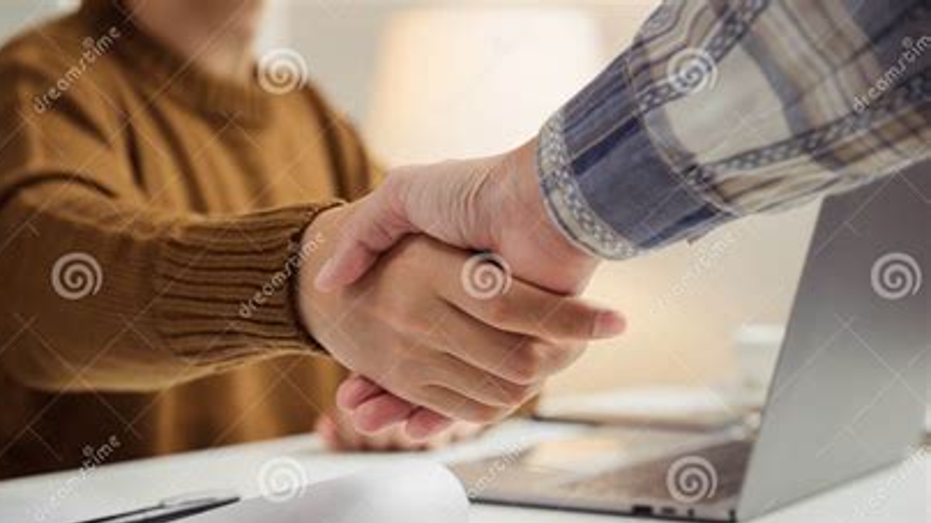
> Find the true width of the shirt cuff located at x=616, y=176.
8.3 cm
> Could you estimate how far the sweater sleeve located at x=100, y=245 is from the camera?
157.0 cm
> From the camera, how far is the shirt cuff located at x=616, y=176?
114.4 cm
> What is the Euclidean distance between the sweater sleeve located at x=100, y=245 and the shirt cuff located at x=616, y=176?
52.1 cm
